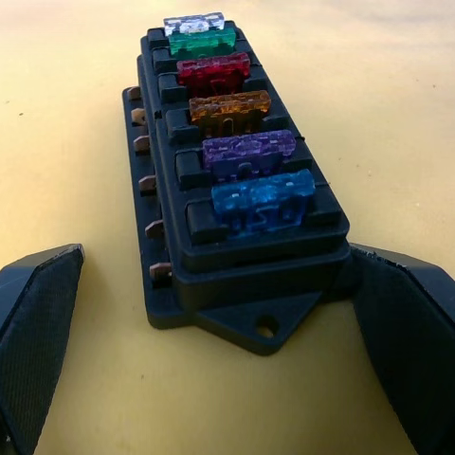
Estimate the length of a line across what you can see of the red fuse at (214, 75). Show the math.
Physical span ~ 2.3 cm
Opposite edges: (178, 81), (249, 70)
Span in pixels = sqrt((249 - 178)**2 + (81 - 70)**2) = 72 px
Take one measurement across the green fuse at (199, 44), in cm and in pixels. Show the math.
Physical span ~ 2.2 cm
Opposite edges: (169, 47), (234, 41)
Span in pixels = sqrt((234 - 169)**2 + (47 - 41)**2) = 65 px
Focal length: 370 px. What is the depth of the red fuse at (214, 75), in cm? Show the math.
Distance = focal length * physical span / span in pixels = 370 * 2.3 / 72 = 11.8 cm
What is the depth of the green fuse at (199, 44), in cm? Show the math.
Distance = focal length * physical span / span in pixels = 370 * 2.2 / 65 = 12.5 cm
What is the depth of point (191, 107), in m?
0.104
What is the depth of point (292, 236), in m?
0.083
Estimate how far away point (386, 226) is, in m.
0.113
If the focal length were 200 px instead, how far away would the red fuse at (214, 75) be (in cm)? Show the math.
Distance = focal length * physical span / span in pixels = 200 * 2.3 / 72 = 6.4 cm
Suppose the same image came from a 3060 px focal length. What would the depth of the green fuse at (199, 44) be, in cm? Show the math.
Distance = focal length * physical span / span in pixels = 3060 * 2.2 / 65 = 103.6 cm
